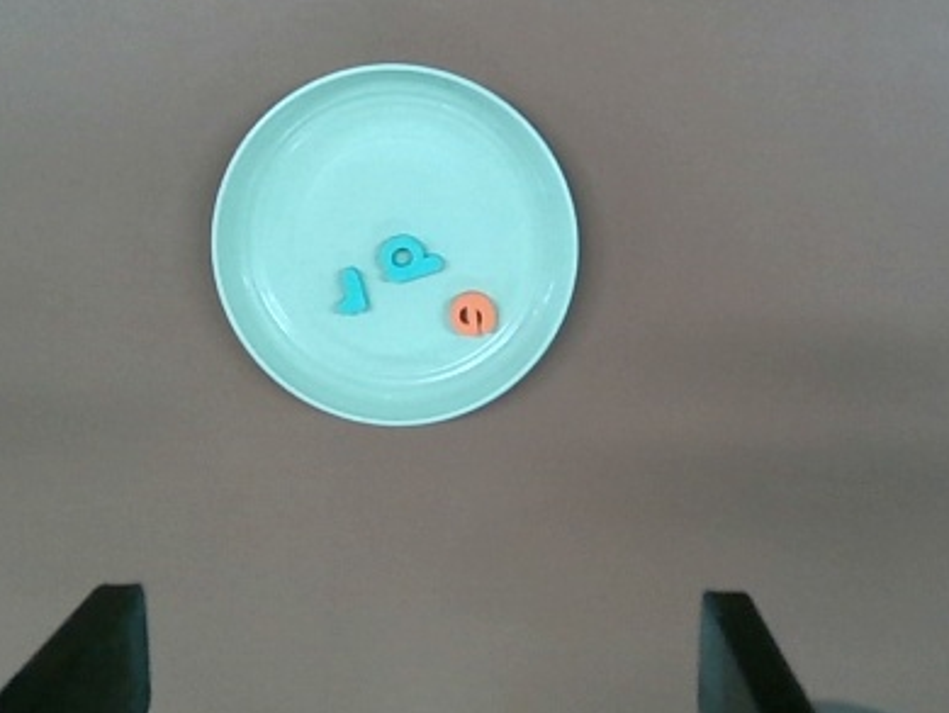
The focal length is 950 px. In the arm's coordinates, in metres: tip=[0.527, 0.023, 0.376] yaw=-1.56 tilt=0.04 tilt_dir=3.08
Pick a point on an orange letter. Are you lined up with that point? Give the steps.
Orange letter: at (473, 315)
Where the gripper would land: (471, 270)
Offset right in the picture ≈ 0.001 m
Offset up in the picture ≈ -0.025 m
Picture right, in the arm's axes = (cos(yaw), sin(yaw)) = (cos(-1.56), sin(-1.56)) = (0.011, -1.000)
Picture up, in the arm's axes = (-sin(yaw), cos(yaw)) = (1.000, 0.011)
Move = offset right * picture right + offset up * picture up = 0.001 * (0.011, -1.000) + (-0.025) * (1.000, 0.011) = (-0.025, -0.001) m
Target = tip + move = (0.527, 0.023) + (-0.025, -0.001) = (0.502, 0.022) m
Length of the move = sqrt((-0.025)^2 + (-0.001)^2) = 0.025 m
Lined up (within 0.02 m)? 0.025 >= 0.02, so no
